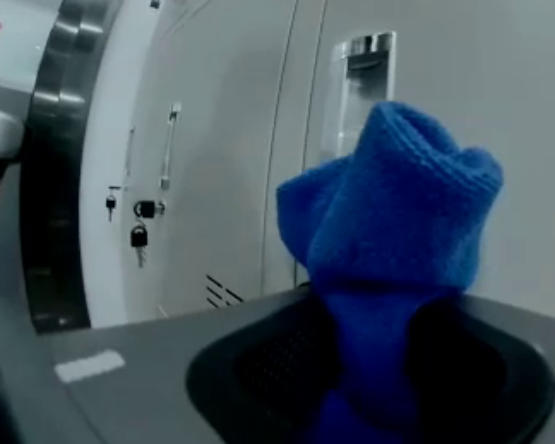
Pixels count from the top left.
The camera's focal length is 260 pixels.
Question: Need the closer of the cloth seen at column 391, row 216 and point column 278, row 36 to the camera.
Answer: The cloth seen at column 391, row 216

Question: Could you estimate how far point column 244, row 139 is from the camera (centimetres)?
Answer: Approx. 20.0 centimetres

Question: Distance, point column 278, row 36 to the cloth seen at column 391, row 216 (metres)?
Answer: Approx. 0.175 metres

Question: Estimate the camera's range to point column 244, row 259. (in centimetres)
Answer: Approx. 20.5 centimetres

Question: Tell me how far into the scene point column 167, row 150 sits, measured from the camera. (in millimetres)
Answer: Approx. 353 millimetres

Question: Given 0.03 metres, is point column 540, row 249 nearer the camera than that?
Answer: No

